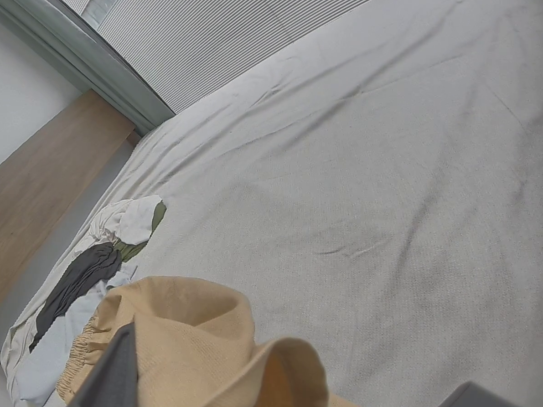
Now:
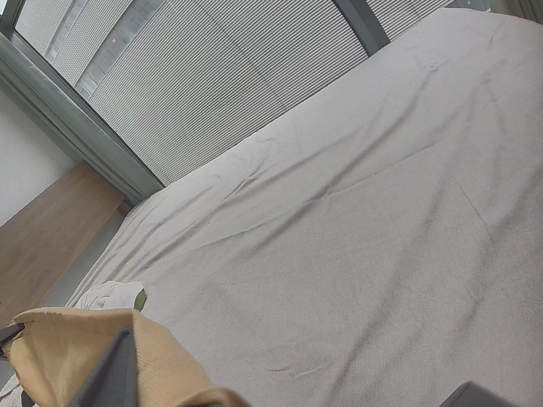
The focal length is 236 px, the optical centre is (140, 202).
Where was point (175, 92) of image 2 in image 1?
[189, 13]
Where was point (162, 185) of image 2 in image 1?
[174, 113]
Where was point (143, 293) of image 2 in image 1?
[162, 204]
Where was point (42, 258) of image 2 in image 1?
[52, 187]
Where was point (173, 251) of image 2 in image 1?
[192, 163]
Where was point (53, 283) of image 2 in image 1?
[64, 212]
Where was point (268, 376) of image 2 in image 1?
[319, 259]
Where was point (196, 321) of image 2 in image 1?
[225, 220]
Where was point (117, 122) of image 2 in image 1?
[126, 47]
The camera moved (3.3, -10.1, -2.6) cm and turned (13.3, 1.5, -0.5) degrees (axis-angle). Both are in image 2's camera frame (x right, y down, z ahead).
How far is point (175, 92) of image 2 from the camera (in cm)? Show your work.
Match in image 1: (189, 13)
Lens distortion: too large to triangulate
Depth ~ 117.1 cm
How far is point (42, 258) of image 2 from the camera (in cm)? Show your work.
Match in image 1: (52, 187)
Lens distortion: too large to triangulate
Depth ~ 111.9 cm
